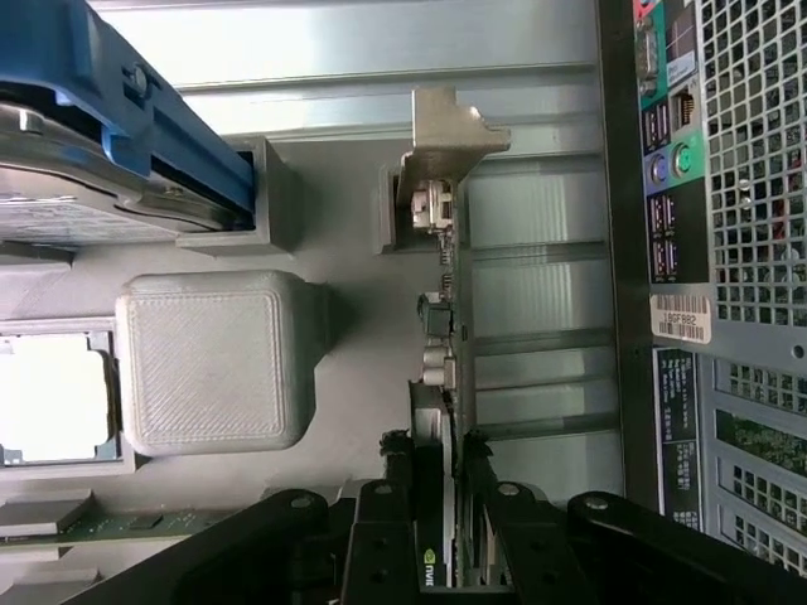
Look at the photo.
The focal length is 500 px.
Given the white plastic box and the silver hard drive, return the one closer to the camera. the white plastic box
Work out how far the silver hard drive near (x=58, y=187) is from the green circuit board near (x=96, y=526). approx. 158 millimeters
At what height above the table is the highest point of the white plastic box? approx. 140 millimeters
